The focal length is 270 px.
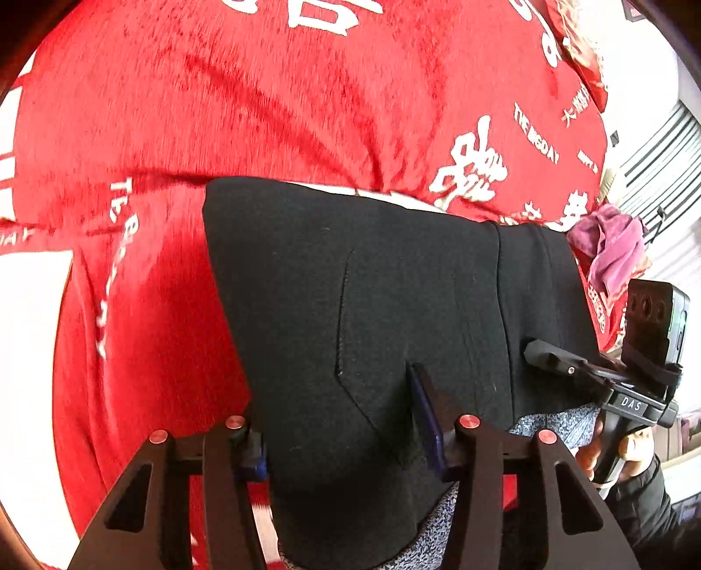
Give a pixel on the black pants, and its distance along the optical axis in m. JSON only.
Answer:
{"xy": [372, 298], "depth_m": 0.119}

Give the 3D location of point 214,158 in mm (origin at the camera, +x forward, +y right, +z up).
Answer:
(258, -162, 164)

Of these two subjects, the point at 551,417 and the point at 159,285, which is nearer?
the point at 551,417

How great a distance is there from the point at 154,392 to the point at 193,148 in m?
0.258

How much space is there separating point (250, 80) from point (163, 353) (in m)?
0.281

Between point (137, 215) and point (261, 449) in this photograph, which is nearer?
point (261, 449)

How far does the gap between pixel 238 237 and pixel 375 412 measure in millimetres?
89

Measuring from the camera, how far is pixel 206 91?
0.630ft

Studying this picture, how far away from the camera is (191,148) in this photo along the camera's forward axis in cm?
23.5

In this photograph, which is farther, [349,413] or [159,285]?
[159,285]

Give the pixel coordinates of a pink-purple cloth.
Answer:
[613, 246]

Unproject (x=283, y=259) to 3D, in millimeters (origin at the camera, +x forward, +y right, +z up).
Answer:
(102, -27, 15)

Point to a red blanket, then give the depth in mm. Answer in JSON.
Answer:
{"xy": [306, 97], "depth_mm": 242}

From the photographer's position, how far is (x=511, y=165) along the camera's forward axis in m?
0.453

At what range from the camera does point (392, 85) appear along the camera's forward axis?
26.7cm

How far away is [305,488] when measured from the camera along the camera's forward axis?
8.0cm

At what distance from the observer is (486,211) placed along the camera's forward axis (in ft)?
1.803

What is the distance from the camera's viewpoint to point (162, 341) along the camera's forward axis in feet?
0.634

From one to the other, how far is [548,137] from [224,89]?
74.0 centimetres

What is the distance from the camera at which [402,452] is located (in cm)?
9.9
